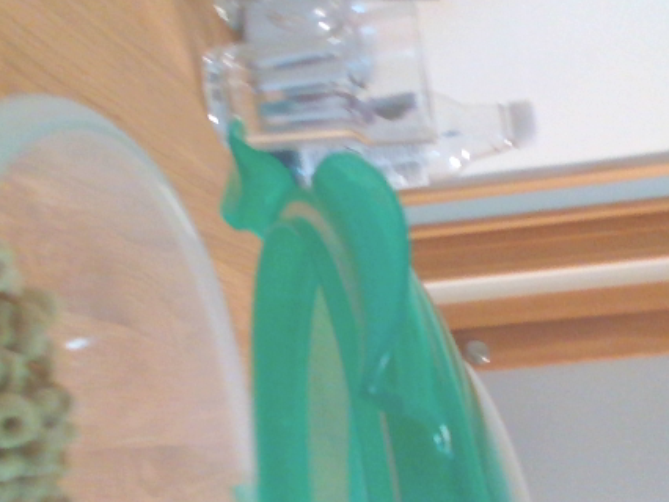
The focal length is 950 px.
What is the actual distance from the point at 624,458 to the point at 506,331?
0.36 metres

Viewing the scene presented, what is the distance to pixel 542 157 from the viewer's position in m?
1.24

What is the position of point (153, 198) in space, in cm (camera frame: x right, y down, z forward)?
(-9.0, -2.6, 47.4)

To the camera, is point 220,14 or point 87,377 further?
point 220,14

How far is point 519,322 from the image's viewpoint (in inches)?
80.19

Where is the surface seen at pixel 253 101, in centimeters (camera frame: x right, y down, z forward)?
(-4.9, -9.1, 57.2)

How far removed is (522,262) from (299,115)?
1.39 meters

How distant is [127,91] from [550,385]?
1754 millimetres

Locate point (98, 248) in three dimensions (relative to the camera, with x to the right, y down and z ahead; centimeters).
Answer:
(-9.9, -0.1, 39.9)

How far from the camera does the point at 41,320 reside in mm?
207

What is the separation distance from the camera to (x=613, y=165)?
127.4 centimetres

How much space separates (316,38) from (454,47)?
0.51 metres

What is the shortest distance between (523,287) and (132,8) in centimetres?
161.2

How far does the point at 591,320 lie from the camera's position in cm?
204.5

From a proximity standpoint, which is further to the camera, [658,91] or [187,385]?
[658,91]

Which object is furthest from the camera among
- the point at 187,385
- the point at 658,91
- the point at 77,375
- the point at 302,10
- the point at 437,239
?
the point at 437,239

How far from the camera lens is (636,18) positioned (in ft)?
3.27

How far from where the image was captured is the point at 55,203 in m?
0.37

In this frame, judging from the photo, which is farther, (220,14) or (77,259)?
(220,14)

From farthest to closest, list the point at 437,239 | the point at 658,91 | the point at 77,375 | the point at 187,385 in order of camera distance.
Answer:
1. the point at 437,239
2. the point at 658,91
3. the point at 187,385
4. the point at 77,375

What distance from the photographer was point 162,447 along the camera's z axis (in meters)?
0.43

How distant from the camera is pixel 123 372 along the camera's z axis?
0.40 m

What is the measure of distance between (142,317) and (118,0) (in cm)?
15.2
